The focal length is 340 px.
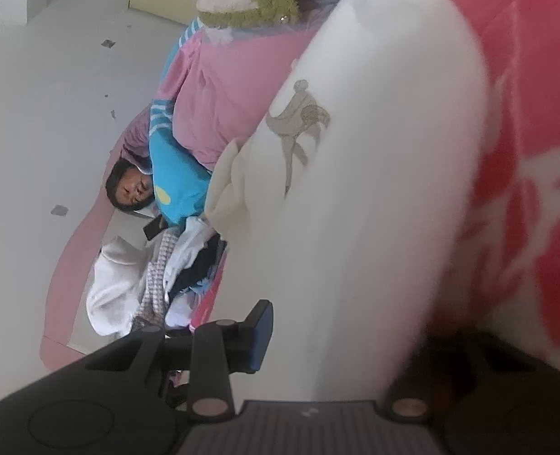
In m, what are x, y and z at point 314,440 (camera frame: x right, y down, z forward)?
(0.005, 0.036, 0.049)

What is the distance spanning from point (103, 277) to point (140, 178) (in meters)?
0.600

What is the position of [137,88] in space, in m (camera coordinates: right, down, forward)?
(-0.960, -0.916, 1.986)

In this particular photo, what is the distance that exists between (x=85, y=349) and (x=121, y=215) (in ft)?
2.030

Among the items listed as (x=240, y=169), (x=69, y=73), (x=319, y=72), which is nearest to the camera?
(x=319, y=72)

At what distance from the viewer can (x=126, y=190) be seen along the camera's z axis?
1303 millimetres

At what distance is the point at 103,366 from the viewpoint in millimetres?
72

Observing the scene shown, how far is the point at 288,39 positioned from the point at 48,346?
4.812 ft

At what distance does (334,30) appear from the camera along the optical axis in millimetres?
247

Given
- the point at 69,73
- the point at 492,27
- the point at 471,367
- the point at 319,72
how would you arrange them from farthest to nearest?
the point at 69,73 → the point at 319,72 → the point at 492,27 → the point at 471,367

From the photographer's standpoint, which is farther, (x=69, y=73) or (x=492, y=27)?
(x=69, y=73)

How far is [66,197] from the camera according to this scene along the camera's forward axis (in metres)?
1.536

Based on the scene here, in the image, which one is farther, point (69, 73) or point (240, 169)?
point (69, 73)

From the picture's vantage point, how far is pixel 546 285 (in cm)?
6.7

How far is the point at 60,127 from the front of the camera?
65.79 inches

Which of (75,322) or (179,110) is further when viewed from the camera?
(75,322)

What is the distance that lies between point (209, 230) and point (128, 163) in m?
0.738

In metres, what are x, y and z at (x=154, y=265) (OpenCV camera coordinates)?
(-0.315, 0.093, 0.809)

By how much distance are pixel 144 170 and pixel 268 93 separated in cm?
89.9

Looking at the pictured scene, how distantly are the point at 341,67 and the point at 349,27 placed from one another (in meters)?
0.035

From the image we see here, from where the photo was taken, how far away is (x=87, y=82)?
6.109ft

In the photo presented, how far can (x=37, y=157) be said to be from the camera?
1546 millimetres

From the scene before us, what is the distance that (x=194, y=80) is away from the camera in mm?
617
